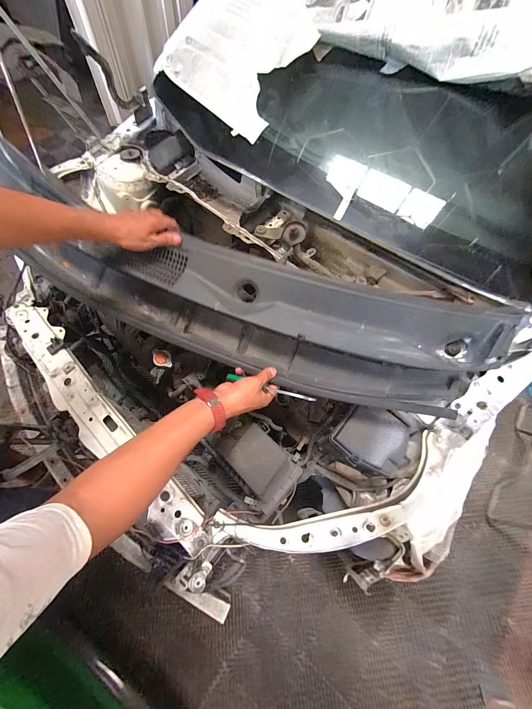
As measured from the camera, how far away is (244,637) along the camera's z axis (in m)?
1.051

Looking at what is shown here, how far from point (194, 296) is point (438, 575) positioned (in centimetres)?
151.2

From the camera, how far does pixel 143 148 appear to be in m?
0.863

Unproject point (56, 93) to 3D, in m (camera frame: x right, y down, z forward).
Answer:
(-1.243, -1.549, 1.457)

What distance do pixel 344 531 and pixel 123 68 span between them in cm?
296.8

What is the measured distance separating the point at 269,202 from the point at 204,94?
0.370 meters

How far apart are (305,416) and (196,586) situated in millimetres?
441

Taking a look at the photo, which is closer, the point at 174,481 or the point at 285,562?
the point at 174,481

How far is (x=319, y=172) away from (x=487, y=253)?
0.414m

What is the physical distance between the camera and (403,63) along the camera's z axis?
592 millimetres

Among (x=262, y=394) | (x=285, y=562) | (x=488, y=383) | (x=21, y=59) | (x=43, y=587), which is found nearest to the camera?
(x=43, y=587)

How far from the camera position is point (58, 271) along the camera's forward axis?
1.950ft

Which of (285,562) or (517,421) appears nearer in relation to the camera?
(285,562)

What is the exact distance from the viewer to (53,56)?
58.42 inches

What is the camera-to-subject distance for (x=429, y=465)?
0.539 m

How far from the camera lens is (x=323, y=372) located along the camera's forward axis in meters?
0.561

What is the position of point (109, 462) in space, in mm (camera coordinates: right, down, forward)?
(-215, 146, 359)

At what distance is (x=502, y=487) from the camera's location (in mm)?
1324

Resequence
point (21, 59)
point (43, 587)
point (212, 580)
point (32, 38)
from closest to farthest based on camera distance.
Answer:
1. point (43, 587)
2. point (212, 580)
3. point (21, 59)
4. point (32, 38)

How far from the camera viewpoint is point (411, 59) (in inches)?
22.86

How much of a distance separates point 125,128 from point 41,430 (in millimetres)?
1037

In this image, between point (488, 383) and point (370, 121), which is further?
point (370, 121)

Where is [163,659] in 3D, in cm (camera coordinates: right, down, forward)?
(-37.9, 111.0, 99.8)
